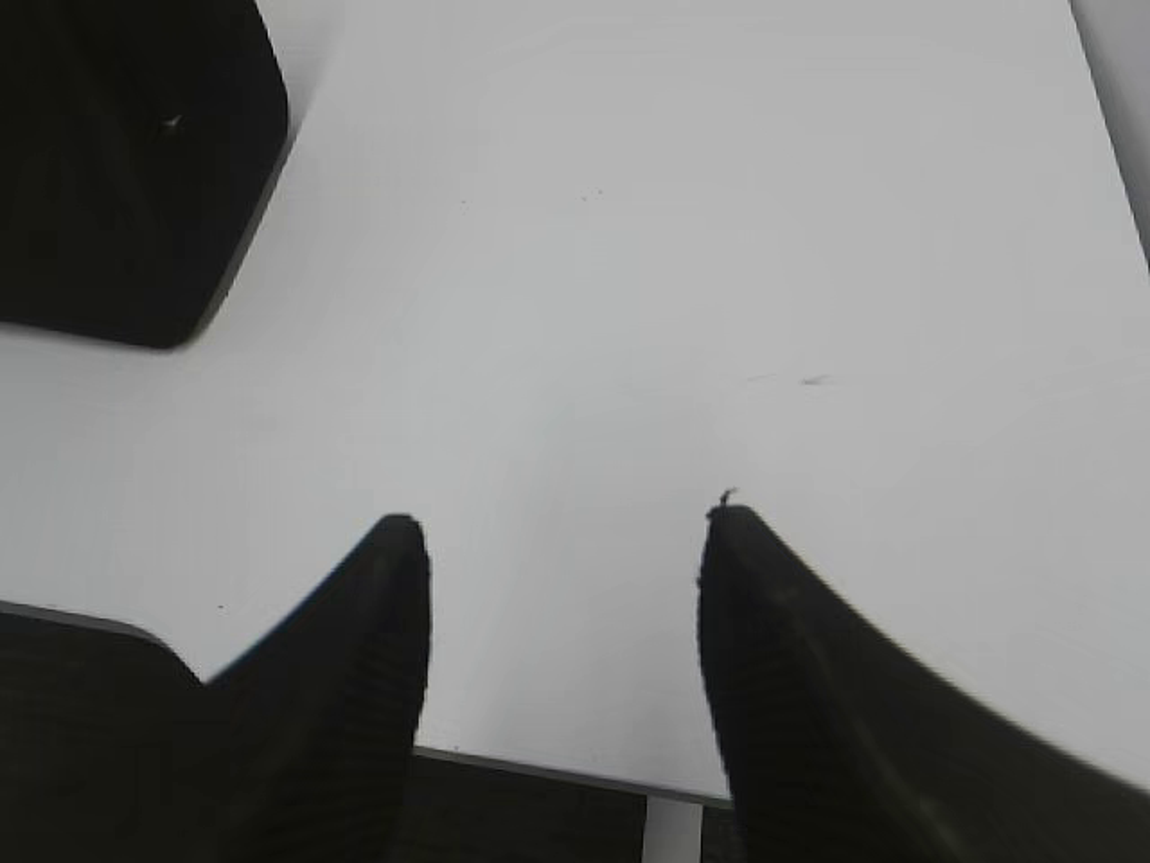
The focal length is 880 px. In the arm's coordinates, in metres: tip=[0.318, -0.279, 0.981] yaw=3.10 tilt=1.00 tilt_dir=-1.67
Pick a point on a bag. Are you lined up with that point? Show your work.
Bag: at (126, 162)
Where the gripper would land if lowered straight down: (514, 814)
Error right in the picture ~ -0.141 m
Error up in the picture ~ 0.197 m
Picture right, in the arm's axes = (cos(yaw), sin(yaw)) = (cos(3.10), sin(3.10)) = (-0.999, 0.042)
Picture up, in the arm's axes = (-sin(yaw), cos(yaw)) = (-0.042, -0.999)
Move = error right * picture right + error up * picture up = -0.141 * (-0.999, 0.042) + 0.197 * (-0.042, -0.999) = (0.133, -0.203) m
Target = tip + move = (0.318, -0.279) + (0.133, -0.203) = (0.451, -0.482) m
Distance to move = sqrt(0.133**2 + (-0.203)**2) = 0.243 m
Lined up (within 0.02 m)? 0.243 >= 0.02, so no
